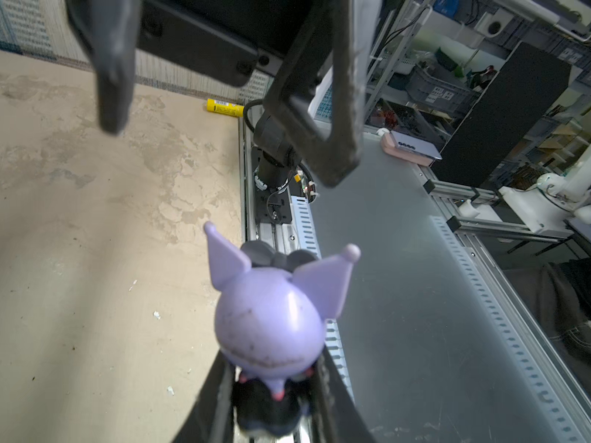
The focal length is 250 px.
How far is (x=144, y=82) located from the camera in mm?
607

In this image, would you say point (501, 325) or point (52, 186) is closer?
point (52, 186)

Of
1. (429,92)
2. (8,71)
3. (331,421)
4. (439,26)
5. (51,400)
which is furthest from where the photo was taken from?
(429,92)

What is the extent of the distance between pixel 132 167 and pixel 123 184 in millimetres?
42

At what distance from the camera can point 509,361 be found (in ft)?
1.514

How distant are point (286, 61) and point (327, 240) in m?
0.383

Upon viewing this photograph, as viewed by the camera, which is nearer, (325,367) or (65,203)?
(325,367)

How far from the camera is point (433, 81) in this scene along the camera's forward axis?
74.31 inches

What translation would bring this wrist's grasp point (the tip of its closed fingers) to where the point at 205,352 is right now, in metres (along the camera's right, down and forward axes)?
(-0.103, 0.100, 0.203)

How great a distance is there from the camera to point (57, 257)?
0.967 ft

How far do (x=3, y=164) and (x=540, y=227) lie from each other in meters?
1.178

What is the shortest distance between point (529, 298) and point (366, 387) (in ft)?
2.111

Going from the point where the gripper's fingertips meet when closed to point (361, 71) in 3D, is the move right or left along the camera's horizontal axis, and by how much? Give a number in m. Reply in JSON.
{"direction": "right", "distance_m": 0.028}

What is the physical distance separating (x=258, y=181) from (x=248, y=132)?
17.9cm

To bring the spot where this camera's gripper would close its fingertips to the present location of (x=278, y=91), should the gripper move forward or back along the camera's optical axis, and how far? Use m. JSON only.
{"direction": "forward", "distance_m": 0.021}

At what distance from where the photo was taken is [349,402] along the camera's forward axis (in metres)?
0.066

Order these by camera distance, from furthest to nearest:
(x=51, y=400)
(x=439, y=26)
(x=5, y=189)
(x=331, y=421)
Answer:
1. (x=439, y=26)
2. (x=5, y=189)
3. (x=51, y=400)
4. (x=331, y=421)

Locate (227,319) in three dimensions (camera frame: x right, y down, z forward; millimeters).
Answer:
(-20, 27, 73)

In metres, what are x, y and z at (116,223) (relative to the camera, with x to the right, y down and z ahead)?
(-0.264, 0.003, 0.348)

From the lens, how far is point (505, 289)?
581 mm

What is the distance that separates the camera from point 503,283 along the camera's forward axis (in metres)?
0.590

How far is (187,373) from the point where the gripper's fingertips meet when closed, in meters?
0.247

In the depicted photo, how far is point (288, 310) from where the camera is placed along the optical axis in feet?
0.233

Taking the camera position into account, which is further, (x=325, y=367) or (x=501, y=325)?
(x=501, y=325)

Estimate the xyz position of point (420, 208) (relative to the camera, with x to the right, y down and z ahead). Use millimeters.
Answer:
(312, -31, 651)

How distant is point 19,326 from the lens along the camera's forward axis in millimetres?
246

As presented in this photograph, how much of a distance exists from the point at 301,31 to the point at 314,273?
95 mm
